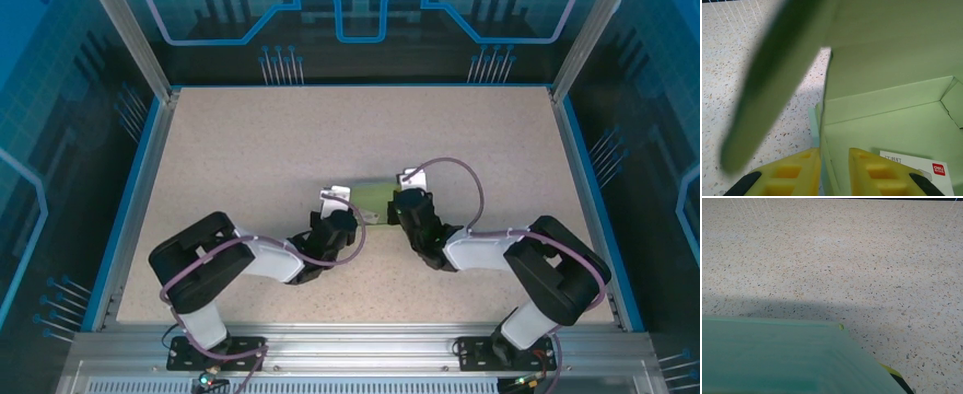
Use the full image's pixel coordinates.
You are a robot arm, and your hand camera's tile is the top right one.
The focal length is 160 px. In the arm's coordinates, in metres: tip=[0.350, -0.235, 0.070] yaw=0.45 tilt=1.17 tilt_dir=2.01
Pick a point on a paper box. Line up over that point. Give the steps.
Paper box: at (885, 61)
Spot straight below the gripper: (833, 179)
Offset right in the picture ≈ 0.032 m
Offset up in the picture ≈ 0.051 m
Picture right, in the arm's axes = (cos(yaw), sin(yaw)) = (cos(0.45), sin(0.45)) = (0.900, 0.435)
Picture up, in the arm's axes = (-sin(yaw), cos(yaw)) = (-0.435, 0.900)
Move = offset right * picture right + offset up * picture up = 0.032 * (0.900, 0.435) + 0.051 * (-0.435, 0.900) = (0.007, 0.060) m
New position = tip + move = (0.350, -0.235) + (0.007, 0.060) = (0.357, -0.175) m
Length of the move = sqrt(0.007^2 + 0.060^2) = 0.060 m
Lined up already (within 0.02 m)? 0.060 >= 0.02, so no
